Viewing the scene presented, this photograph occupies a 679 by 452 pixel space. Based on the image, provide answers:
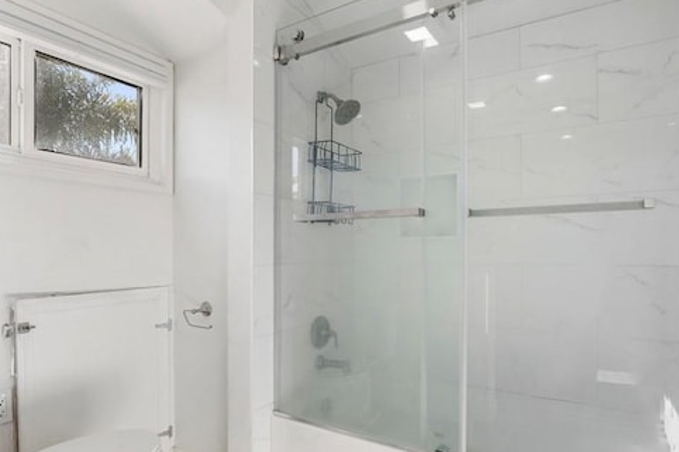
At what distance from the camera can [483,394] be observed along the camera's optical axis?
1781mm

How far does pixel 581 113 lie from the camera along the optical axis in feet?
6.40

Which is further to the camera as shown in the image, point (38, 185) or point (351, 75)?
point (351, 75)

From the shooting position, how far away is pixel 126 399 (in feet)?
6.19

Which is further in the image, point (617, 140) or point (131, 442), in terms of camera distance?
point (617, 140)

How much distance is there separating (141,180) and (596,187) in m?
2.19

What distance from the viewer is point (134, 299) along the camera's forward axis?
76.8 inches

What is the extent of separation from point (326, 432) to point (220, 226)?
1085 millimetres

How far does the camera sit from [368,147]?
6.24ft

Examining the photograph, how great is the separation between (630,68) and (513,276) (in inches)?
39.4

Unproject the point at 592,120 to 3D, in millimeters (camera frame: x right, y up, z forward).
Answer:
(1127, 468, 1942)

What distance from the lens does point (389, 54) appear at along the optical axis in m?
1.87

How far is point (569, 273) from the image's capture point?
1.99 m

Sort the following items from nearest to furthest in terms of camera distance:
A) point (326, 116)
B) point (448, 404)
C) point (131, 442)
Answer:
point (131, 442) < point (448, 404) < point (326, 116)

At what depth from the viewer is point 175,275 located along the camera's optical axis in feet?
7.11

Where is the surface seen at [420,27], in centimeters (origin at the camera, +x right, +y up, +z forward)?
(33, 82, 178)

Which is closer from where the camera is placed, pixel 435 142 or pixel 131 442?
pixel 131 442

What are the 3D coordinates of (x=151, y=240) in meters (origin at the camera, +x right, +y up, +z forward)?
(-0.98, -0.08, 2.08)

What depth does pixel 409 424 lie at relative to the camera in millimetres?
1668

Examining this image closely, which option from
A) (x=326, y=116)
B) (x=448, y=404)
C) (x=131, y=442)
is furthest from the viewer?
(x=326, y=116)

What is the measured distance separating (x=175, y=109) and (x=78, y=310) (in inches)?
46.1

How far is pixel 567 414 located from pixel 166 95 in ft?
8.16

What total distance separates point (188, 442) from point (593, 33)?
277 cm
